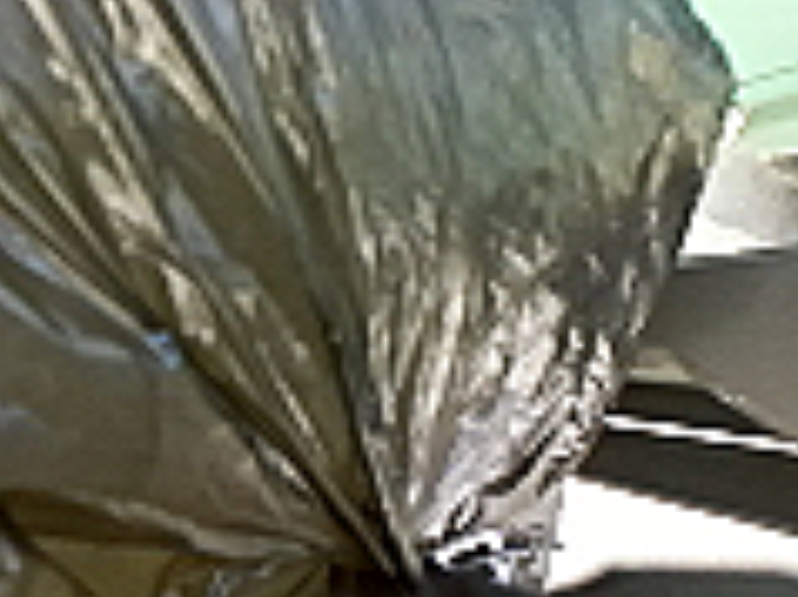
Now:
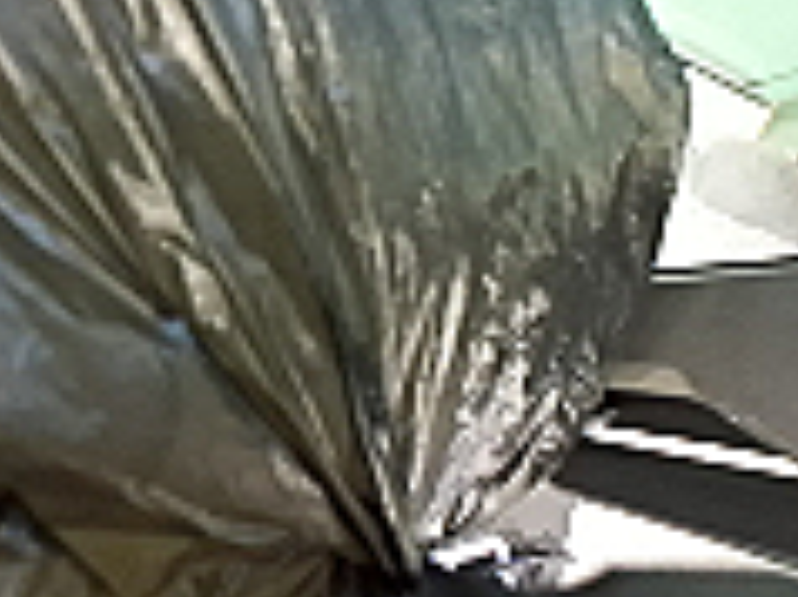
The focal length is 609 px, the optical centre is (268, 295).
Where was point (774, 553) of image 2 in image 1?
[784, 531]
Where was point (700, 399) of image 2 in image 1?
[709, 387]
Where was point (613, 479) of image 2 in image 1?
[627, 466]
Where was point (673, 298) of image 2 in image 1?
[681, 292]
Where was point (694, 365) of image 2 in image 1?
[702, 355]
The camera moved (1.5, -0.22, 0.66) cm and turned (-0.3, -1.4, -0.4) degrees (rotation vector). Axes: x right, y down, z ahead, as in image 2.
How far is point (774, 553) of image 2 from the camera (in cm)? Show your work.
Match in image 1: (784, 531)
Lens distortion: small
With the camera's turn undone = (784, 531) rotated by (0.3, 1.4, 0.4) degrees = (807, 536)
Shift in x = 807 - 774 = 33 px
Pixels from centre = 807 - 268 = 539 px
Depth = (focal length * move right - pixels from centre * move ahead) / shift = (609 * 1.5 - 539 * 0.66) / 33 = (913.5 - 355.74) / 33 = 557.76 / 33 = 16.9 cm
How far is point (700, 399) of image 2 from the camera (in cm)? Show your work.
Match in image 1: (709, 387)
Lens distortion: small
With the camera's turn undone = (709, 387) rotated by (0.3, 1.4, 0.4) degrees = (731, 389)
Shift in x = 731 - 700 = 31 px
Pixels from centre = 731 - 268 = 463 px
Depth = (focal length * move right - pixels from centre * move ahead) / shift = (609 * 1.5 - 463 * 0.66) / 31 = (913.5 - 305.58) / 31 = 607.92 / 31 = 19.6 cm
